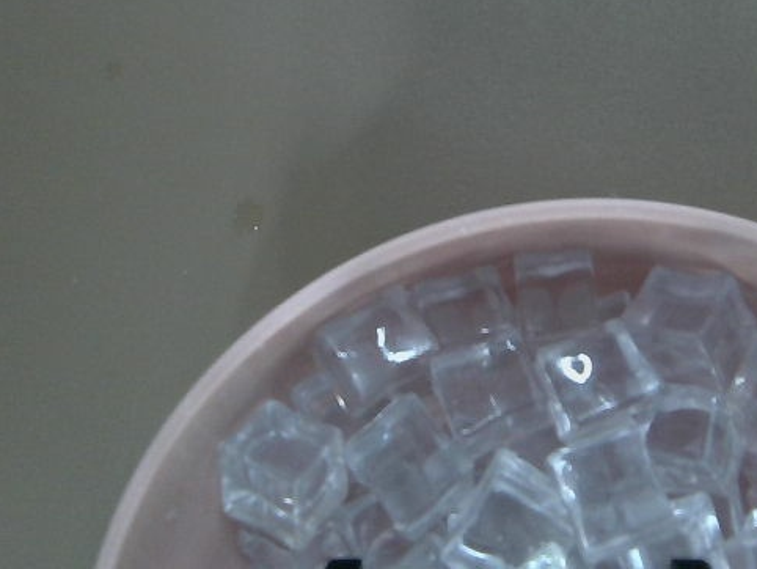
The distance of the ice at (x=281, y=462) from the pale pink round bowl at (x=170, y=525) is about 1 inch.
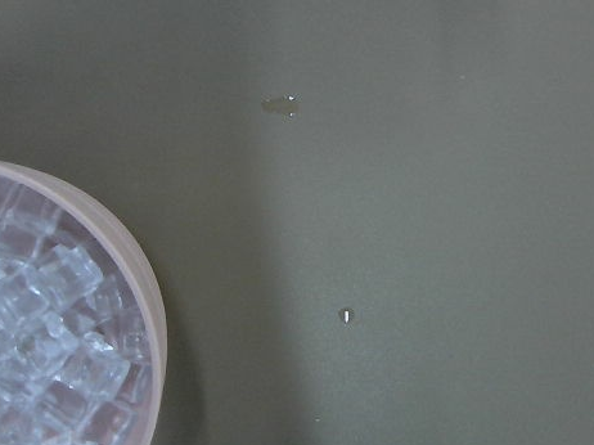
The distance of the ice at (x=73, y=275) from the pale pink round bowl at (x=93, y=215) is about 2 inches.
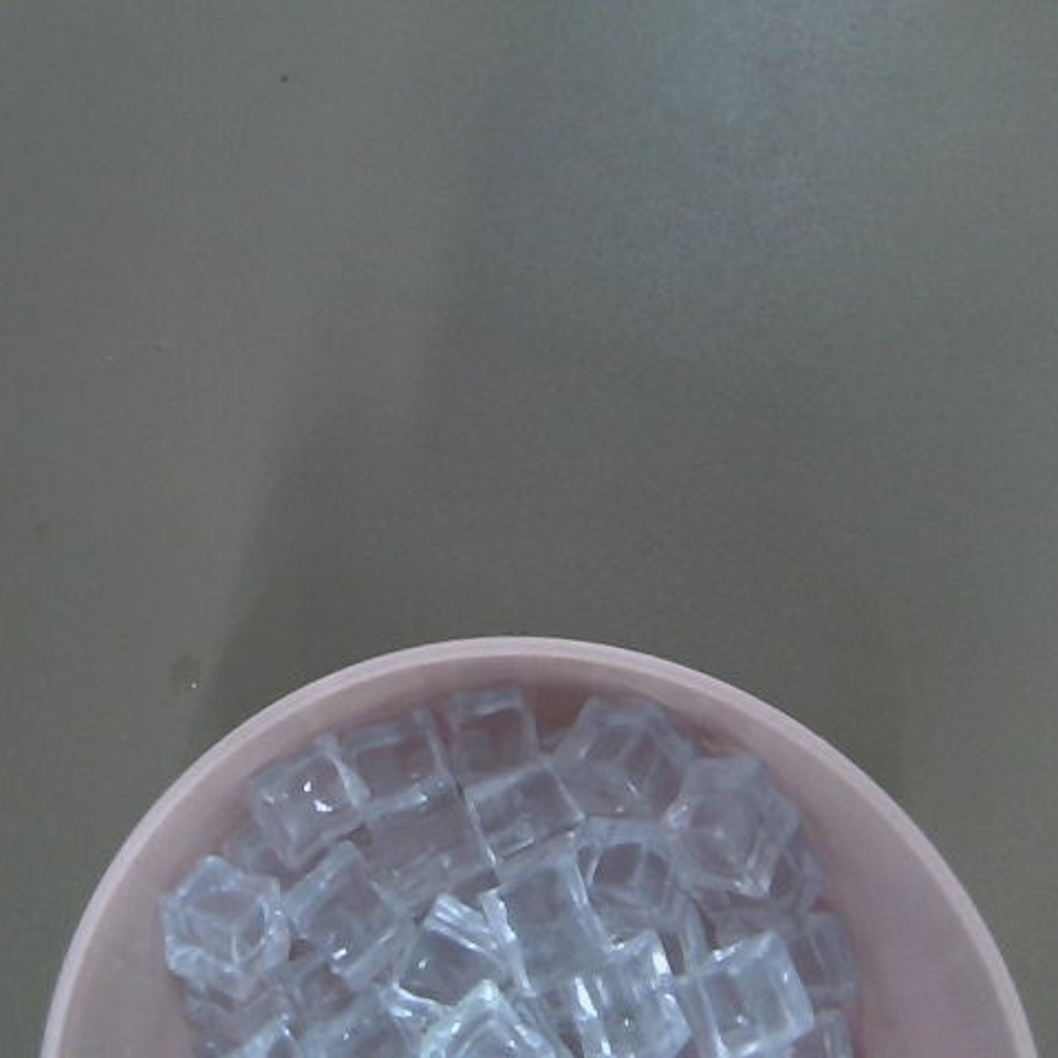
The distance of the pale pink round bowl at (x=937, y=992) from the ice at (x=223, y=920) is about 6 inches.
